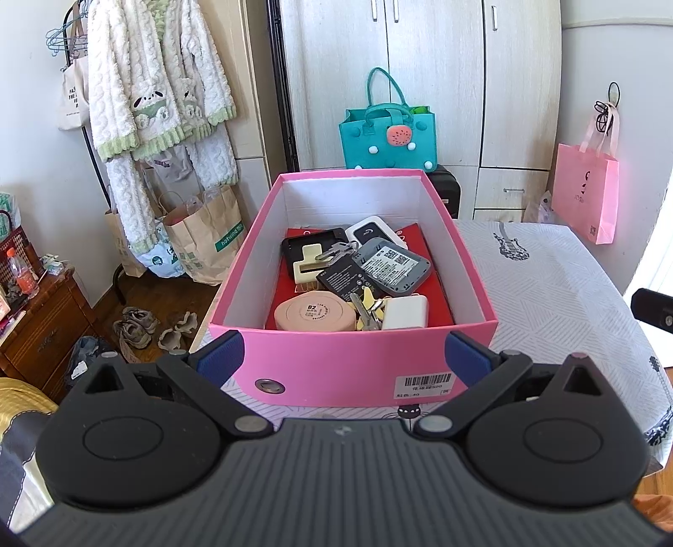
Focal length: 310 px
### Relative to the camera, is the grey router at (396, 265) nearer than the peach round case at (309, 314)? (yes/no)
no

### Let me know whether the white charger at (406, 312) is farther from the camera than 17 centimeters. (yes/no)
yes

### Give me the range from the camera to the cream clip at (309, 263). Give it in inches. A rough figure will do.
Somewhere near 15 inches.

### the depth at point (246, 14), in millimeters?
Maybe 909 millimeters.

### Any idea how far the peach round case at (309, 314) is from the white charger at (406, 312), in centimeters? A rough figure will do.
It comes to 9 centimeters.

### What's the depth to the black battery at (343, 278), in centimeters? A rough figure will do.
Around 36 centimeters.

